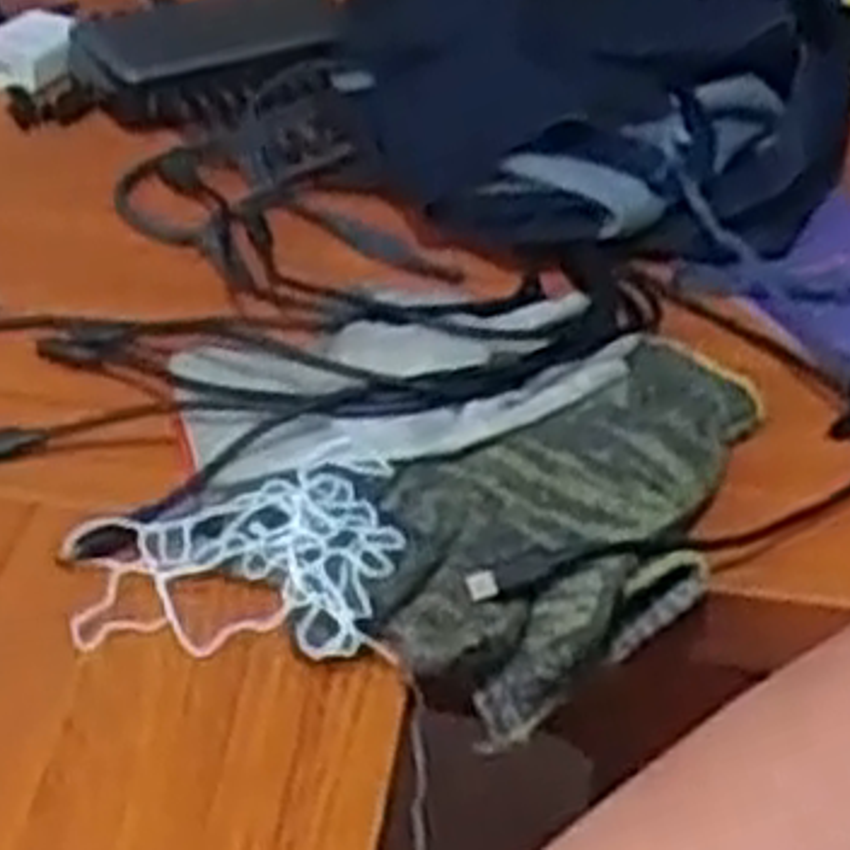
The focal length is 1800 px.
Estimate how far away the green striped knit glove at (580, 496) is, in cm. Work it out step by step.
Endpoints: (394, 656), (745, 378)
True size: about 14.0 cm
Size in the image = sqrt((745 - 394)^2 + (656 - 378)^2) = 448 px
Depth = focal length * true size / size in the image = 1800 * 14.0 / 448 = 56.2 cm
